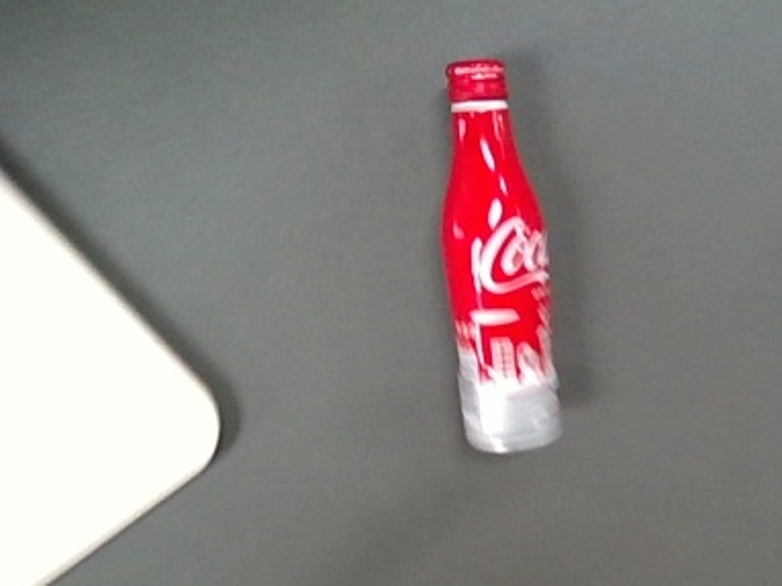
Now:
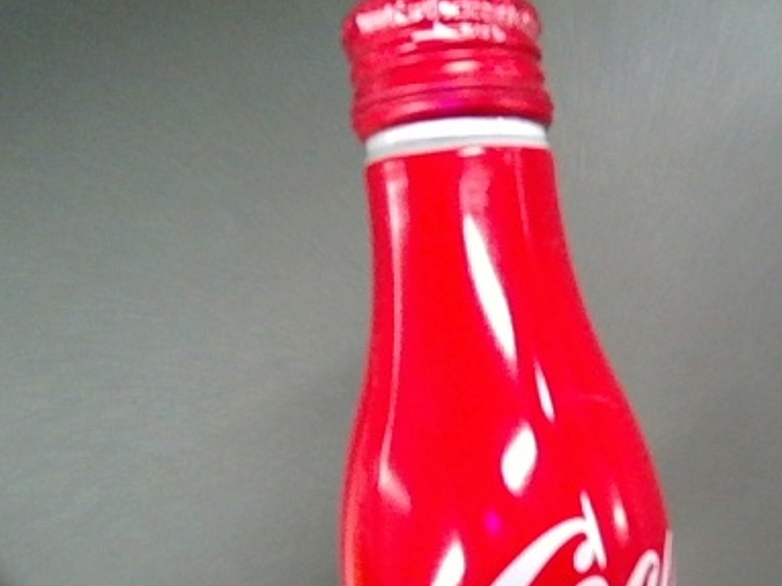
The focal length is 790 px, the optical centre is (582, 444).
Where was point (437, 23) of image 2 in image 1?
moved
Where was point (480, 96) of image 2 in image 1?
moved
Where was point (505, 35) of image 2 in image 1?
moved
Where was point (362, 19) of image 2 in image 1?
moved
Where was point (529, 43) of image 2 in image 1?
moved
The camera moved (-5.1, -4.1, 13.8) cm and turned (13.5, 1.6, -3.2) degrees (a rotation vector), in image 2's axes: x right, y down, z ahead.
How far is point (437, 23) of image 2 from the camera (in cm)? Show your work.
Match in image 1: it moved, so can't triangulate
Depth ≈ 10.0 cm
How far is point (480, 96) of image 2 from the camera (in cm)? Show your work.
Match in image 1: it moved, so can't triangulate
Depth ≈ 10.2 cm
